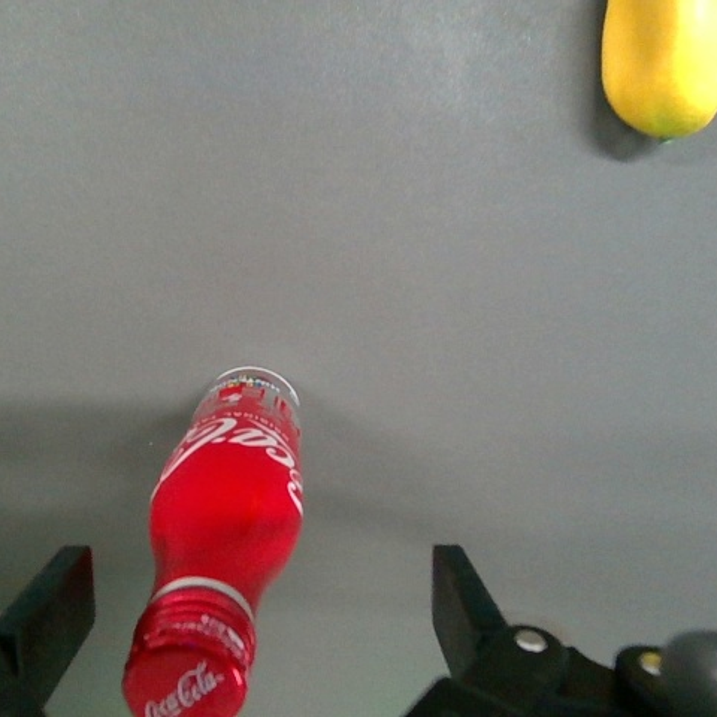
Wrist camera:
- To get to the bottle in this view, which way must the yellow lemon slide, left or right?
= left
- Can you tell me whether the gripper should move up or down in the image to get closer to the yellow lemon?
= up
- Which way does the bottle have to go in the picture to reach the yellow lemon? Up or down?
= up
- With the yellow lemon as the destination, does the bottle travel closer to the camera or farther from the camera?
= farther
